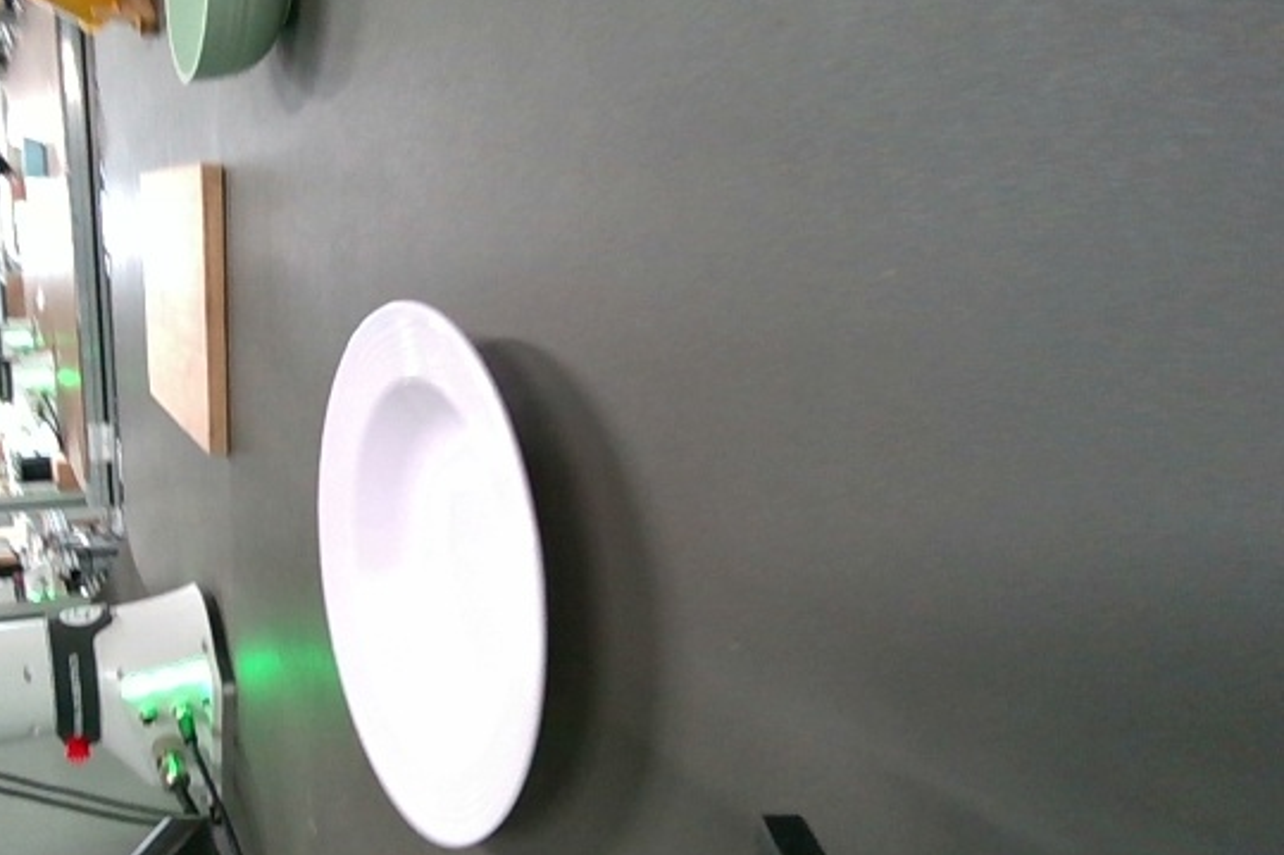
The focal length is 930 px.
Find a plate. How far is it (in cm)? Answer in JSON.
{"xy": [432, 572], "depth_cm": 40.8}
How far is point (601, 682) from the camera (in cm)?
31.8
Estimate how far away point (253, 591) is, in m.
0.75
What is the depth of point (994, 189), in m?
0.18
